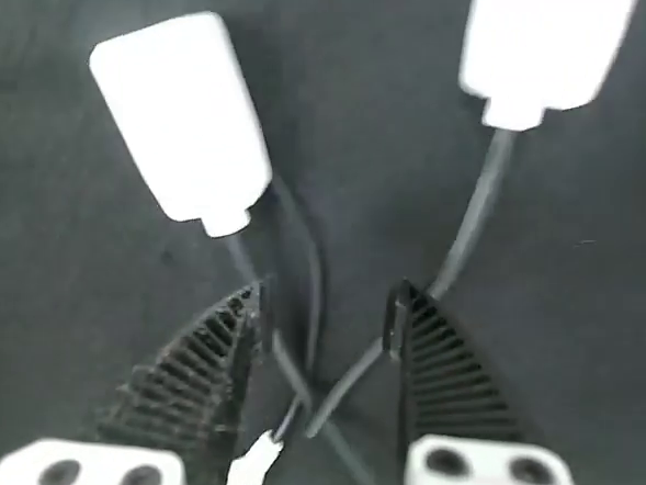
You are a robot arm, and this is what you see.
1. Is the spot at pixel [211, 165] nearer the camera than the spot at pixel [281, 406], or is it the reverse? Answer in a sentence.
Depth-wise, of the spot at pixel [211, 165] and the spot at pixel [281, 406], the nearer is the spot at pixel [211, 165].
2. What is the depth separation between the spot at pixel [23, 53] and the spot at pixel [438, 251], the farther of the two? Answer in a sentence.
Taking the spot at pixel [23, 53] as the reference, the spot at pixel [438, 251] is farther away by 31 mm.
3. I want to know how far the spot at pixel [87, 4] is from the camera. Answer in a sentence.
The spot at pixel [87, 4] lies at roughly 134 mm from the camera.
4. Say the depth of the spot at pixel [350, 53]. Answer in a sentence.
Relative to the camera, the spot at pixel [350, 53] sits at a depth of 141 mm.
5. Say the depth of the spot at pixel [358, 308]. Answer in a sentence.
In this image, the depth of the spot at pixel [358, 308] is roughly 180 mm.
